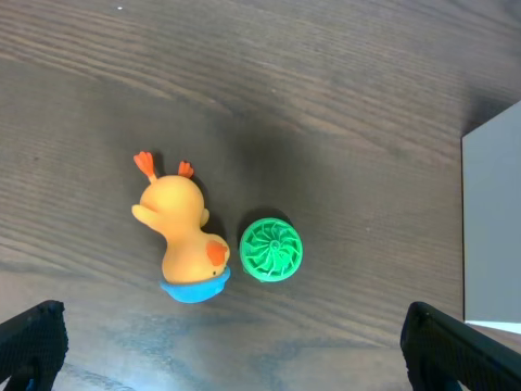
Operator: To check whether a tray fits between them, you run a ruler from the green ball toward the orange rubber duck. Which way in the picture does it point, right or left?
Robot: Left.
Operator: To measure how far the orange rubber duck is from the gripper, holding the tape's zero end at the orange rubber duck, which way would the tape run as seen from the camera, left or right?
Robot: Right.
